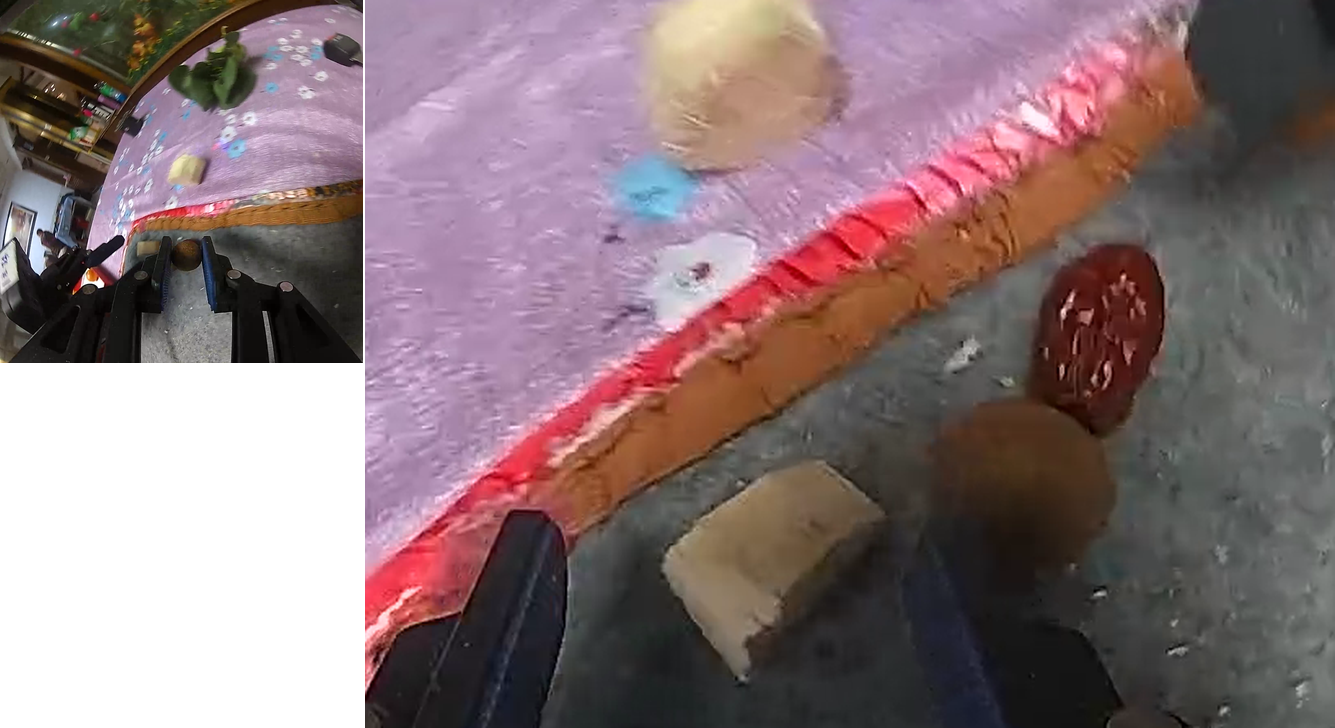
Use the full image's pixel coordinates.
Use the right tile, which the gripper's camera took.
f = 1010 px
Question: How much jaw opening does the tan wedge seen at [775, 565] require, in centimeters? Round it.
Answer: I'd put it at 2 centimeters.

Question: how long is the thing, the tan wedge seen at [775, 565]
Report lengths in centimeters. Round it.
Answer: Around 3 centimeters, longest side.

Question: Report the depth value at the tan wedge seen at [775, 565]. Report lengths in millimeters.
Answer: Around 129 millimeters.

